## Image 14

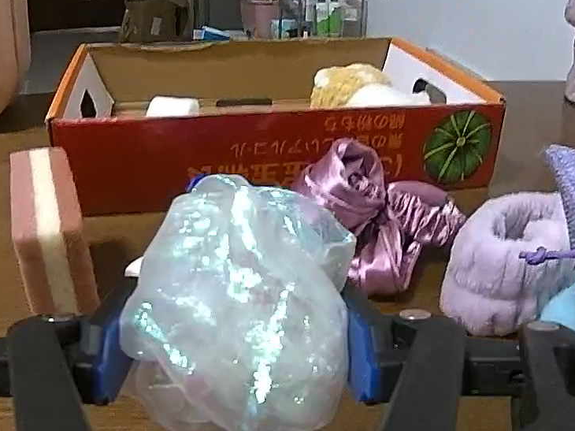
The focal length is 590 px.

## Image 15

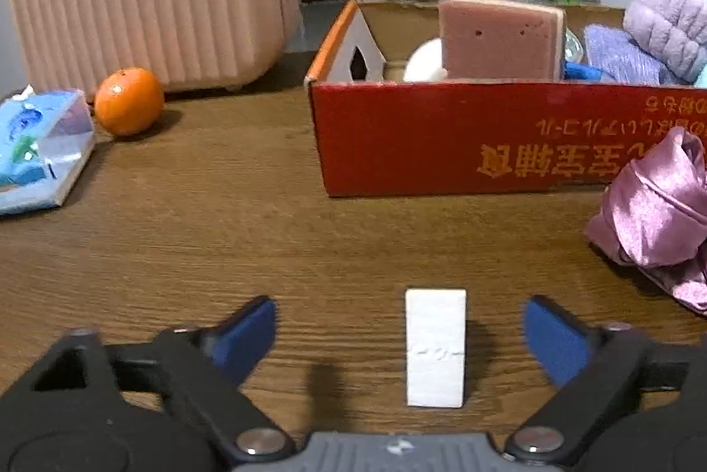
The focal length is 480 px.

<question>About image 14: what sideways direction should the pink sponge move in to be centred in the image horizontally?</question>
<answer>right</answer>
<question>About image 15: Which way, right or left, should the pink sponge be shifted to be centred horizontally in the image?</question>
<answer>left</answer>
